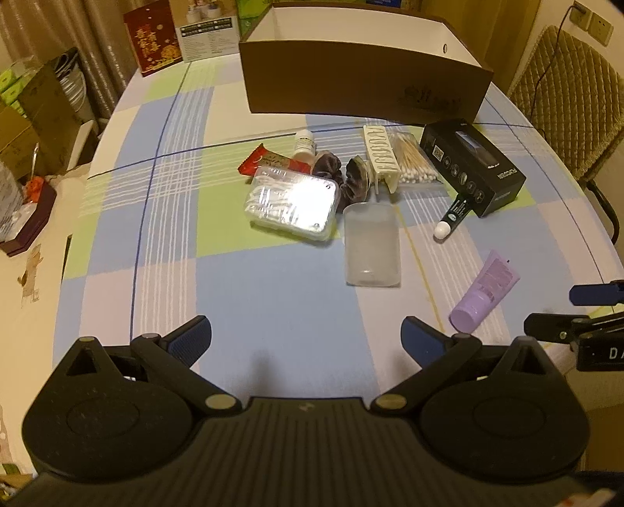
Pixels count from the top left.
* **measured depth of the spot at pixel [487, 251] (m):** 0.284
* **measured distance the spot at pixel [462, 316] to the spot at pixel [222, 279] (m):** 0.221
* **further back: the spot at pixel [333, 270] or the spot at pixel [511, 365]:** spot at pixel [333, 270]
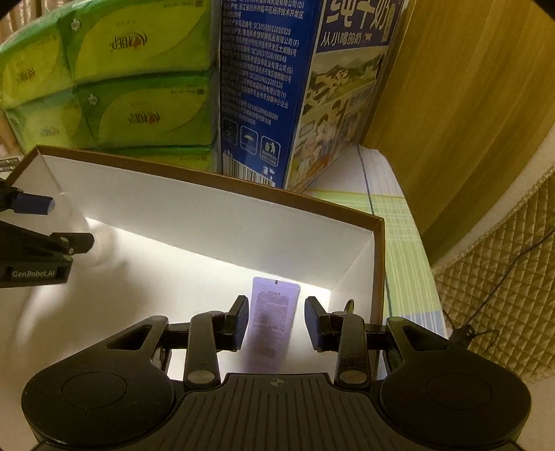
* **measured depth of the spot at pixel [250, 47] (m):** 0.159
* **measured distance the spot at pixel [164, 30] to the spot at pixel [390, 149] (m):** 0.388
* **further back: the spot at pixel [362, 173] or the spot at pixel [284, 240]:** spot at pixel [362, 173]
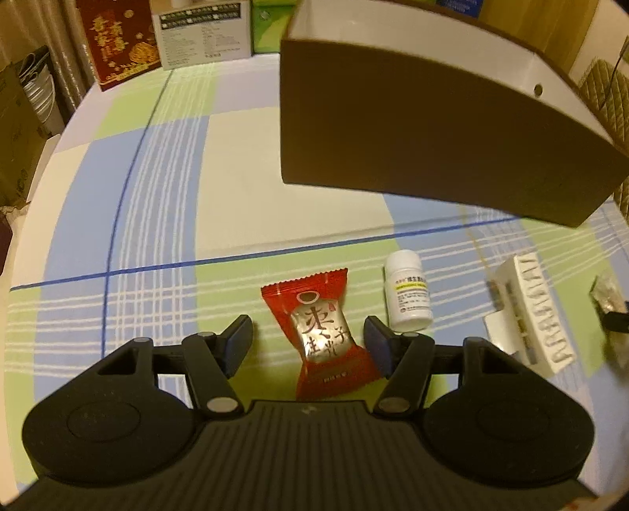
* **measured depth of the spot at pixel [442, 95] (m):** 0.139
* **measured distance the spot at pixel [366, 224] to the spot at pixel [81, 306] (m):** 0.218
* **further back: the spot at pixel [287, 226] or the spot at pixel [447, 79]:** spot at pixel [287, 226]
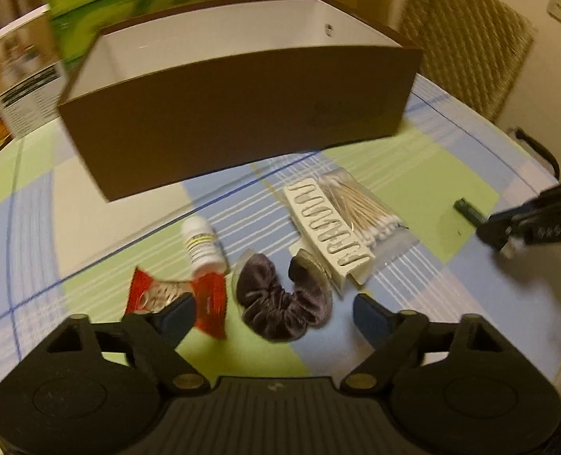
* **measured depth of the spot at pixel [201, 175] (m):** 0.276
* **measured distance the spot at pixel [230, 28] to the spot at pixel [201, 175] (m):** 0.260
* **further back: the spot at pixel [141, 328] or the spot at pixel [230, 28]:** spot at pixel [230, 28]
